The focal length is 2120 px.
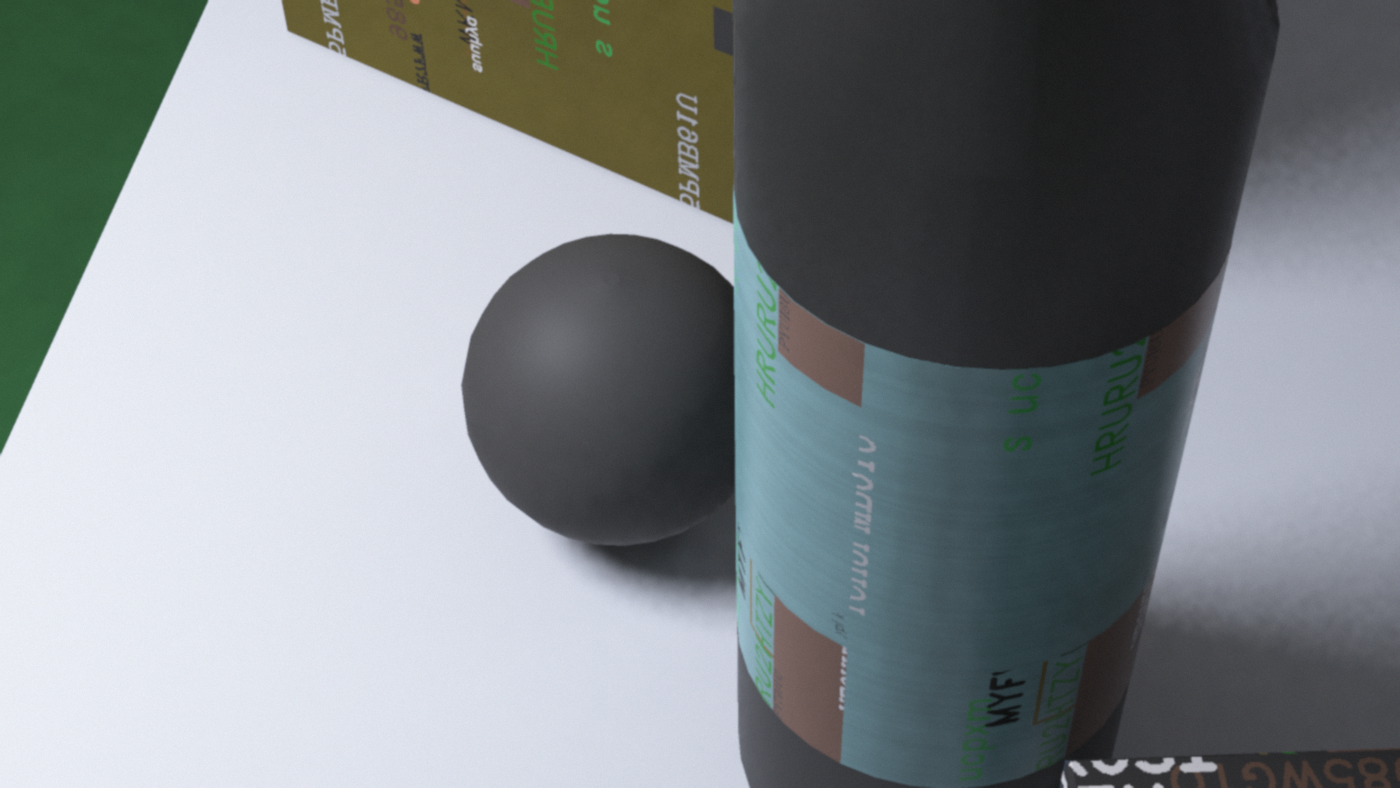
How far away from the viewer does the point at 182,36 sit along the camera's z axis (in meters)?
1.674

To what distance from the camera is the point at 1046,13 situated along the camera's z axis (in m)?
0.263

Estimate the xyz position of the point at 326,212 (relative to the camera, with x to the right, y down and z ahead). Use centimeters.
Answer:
(-9.6, -4.7, 54.3)

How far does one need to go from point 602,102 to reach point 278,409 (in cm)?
11.4

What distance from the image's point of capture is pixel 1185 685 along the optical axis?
441 millimetres

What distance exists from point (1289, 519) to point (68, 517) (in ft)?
0.897

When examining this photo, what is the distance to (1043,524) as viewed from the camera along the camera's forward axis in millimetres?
325

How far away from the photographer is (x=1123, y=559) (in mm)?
345

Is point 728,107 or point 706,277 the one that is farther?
point 728,107

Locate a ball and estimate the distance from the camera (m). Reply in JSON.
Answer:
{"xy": [607, 389], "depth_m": 0.421}

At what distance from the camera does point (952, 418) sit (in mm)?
306

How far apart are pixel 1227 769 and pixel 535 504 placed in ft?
0.522

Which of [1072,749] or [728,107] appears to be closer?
[1072,749]

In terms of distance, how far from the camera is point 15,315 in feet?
4.817

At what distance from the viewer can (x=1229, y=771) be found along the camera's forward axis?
0.338 metres

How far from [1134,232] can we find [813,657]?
0.113m

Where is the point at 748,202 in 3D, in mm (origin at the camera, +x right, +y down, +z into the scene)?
(7, -28, 309)

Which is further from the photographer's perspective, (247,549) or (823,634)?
(247,549)
